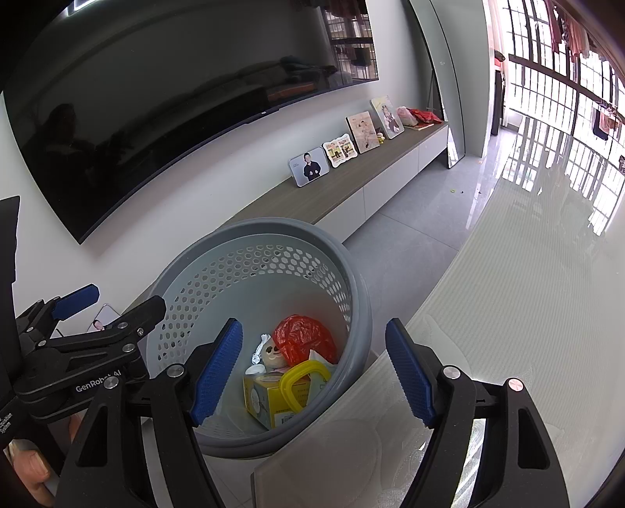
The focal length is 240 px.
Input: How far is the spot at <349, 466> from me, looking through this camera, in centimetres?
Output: 10.2 centimetres, roughly.
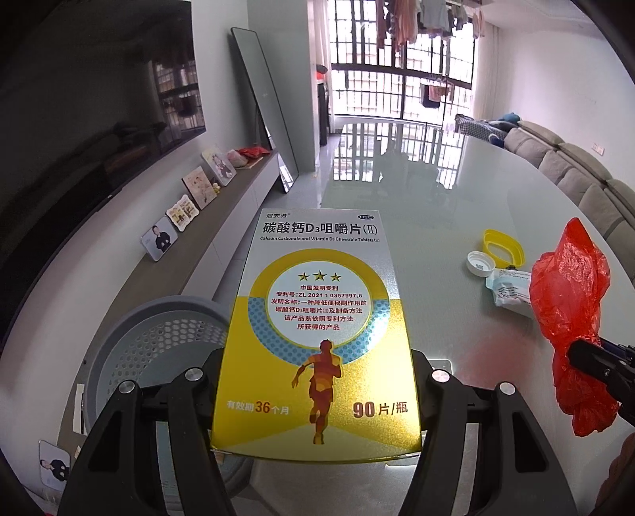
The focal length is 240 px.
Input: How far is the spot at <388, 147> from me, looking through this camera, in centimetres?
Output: 61.3 centimetres, roughly.
